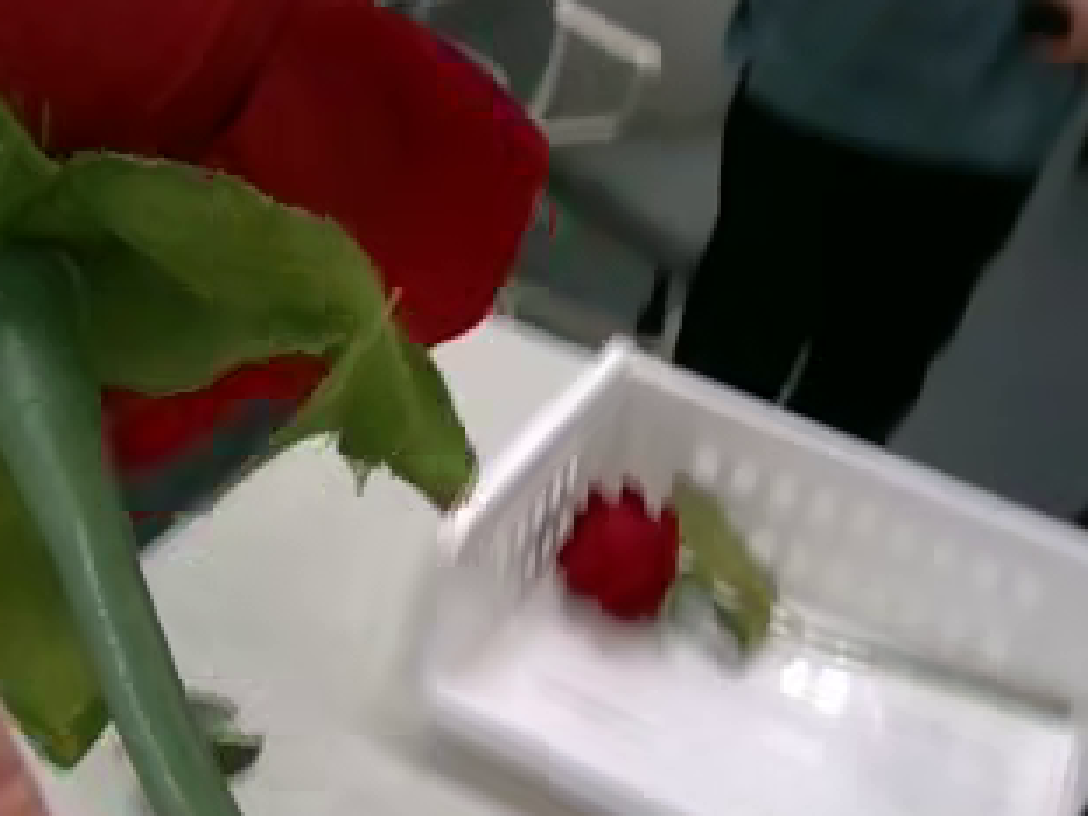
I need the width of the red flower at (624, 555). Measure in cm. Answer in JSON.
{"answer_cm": 6}
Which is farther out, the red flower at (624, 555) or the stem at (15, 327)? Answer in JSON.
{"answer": "red flower"}
